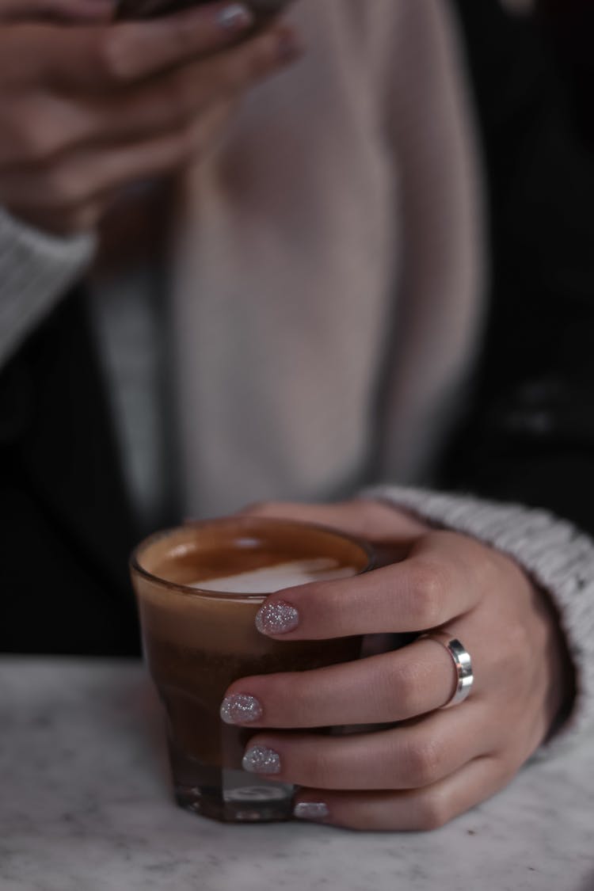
Please compute the straight-line distance between the coffee in glass near (227, 644) and the silver band ring near (458, 664).
A. 68 millimeters B. 41 millimeters C. 25 millimeters

A

Please compute the straight-line distance between pixel (570, 595) and pixel (415, 748).
A. 47 millimeters B. 85 millimeters C. 26 millimeters

B

Please compute the straight-line distance between pixel (443, 658) and pixel (536, 711).
A. 57 millimeters B. 113 millimeters C. 227 millimeters

A

Estimate how far from the lens the coffee in glass is.
A. 1430 millimeters B. 2766 millimeters C. 382 millimeters D. 740 millimeters

C

